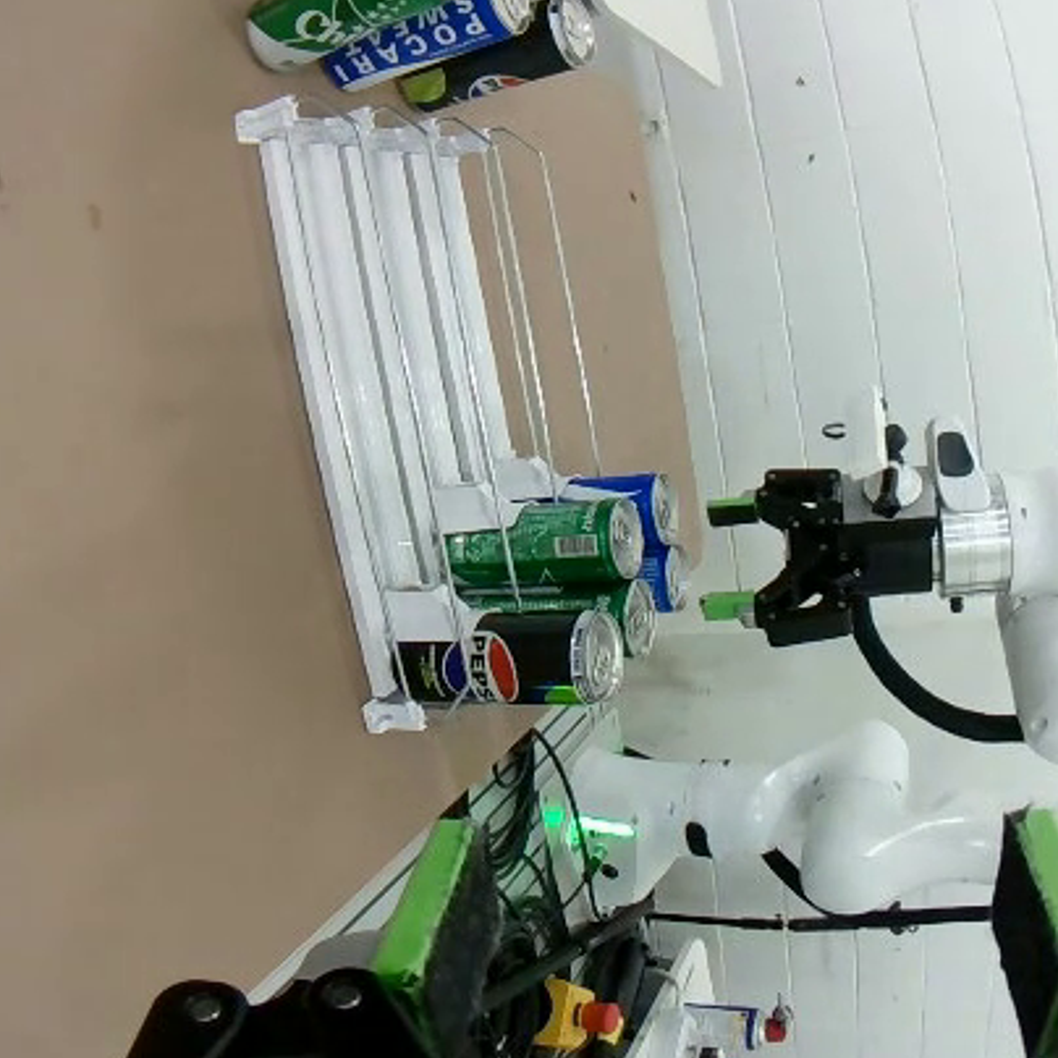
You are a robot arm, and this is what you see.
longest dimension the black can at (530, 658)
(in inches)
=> around 5.5 in
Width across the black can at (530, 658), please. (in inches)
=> 2.0 in wide.
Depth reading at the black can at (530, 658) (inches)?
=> That's 20.9 in.
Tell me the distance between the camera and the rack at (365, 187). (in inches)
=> 22.6 in.
